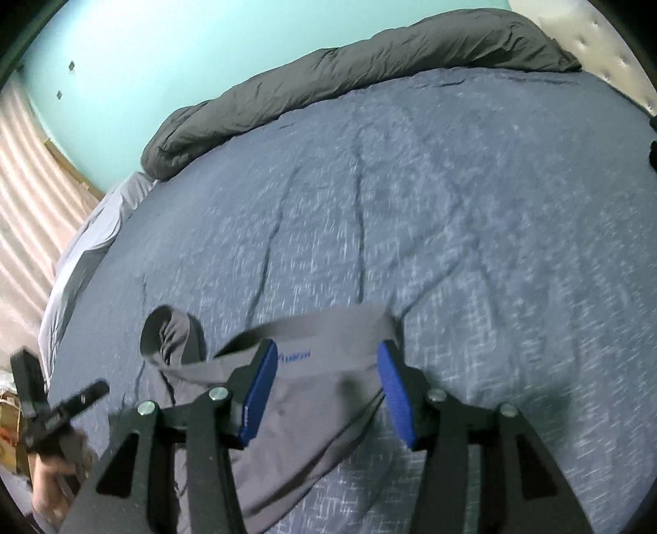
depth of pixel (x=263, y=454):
5.8 inches
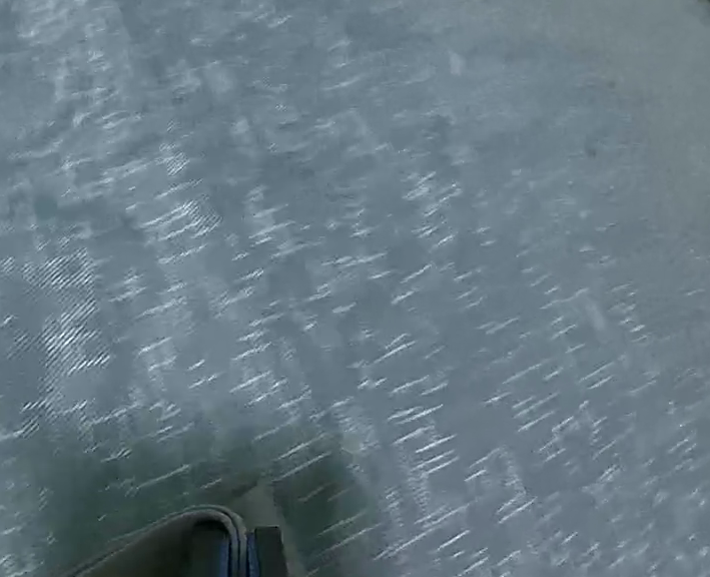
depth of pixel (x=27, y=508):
5.0 inches
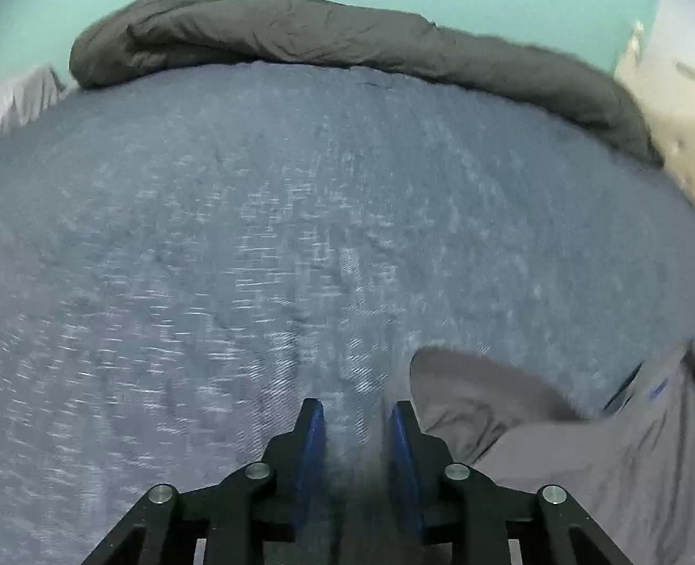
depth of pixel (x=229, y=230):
9.0 inches
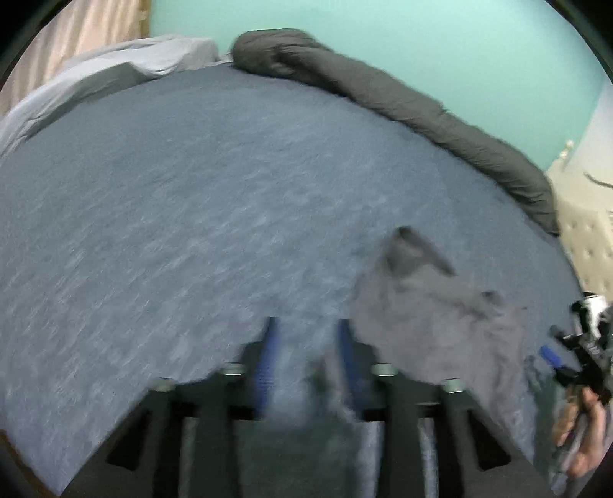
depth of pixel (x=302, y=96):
24.5 inches
